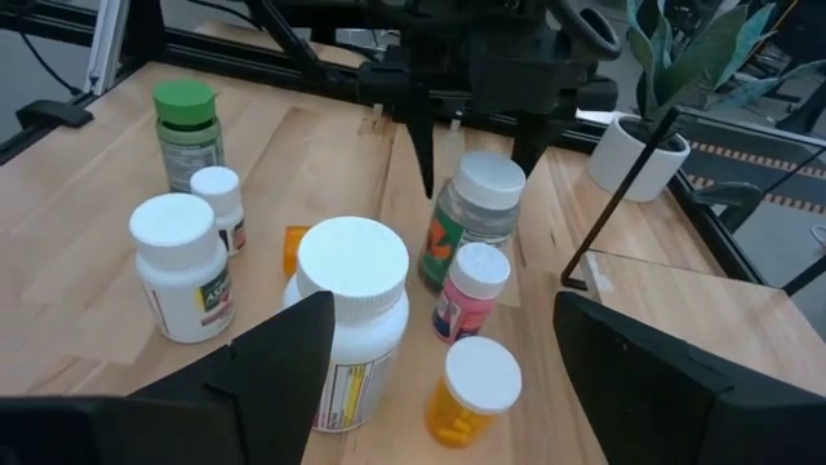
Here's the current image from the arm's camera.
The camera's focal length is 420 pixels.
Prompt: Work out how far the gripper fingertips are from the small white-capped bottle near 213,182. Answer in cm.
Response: roughly 25.4 cm

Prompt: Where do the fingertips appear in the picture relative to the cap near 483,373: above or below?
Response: above

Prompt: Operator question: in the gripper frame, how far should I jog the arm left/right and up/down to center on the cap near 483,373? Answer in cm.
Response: right by 3.0 cm, then down by 10.1 cm

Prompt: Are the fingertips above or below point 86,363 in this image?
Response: above

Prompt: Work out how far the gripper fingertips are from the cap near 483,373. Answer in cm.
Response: roughly 14.3 cm

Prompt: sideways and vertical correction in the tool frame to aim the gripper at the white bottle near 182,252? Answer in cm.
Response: left by 13.8 cm, then down by 3.5 cm

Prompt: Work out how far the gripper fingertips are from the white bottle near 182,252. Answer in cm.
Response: roughly 18.4 cm

